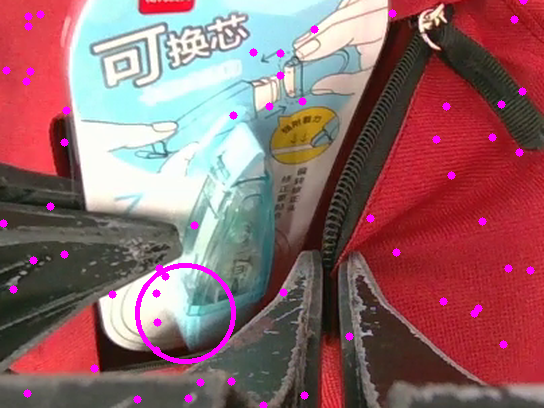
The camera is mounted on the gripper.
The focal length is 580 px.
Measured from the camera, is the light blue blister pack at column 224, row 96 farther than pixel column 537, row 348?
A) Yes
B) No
B)
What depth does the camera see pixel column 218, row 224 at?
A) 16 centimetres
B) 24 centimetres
A)
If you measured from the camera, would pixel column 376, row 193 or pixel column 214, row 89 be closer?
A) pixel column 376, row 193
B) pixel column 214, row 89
B)
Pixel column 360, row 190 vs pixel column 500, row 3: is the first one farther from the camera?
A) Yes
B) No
B)
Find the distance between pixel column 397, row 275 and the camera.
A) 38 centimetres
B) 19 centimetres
B)
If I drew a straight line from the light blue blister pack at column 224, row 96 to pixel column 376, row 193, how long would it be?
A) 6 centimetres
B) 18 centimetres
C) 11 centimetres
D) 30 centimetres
A)
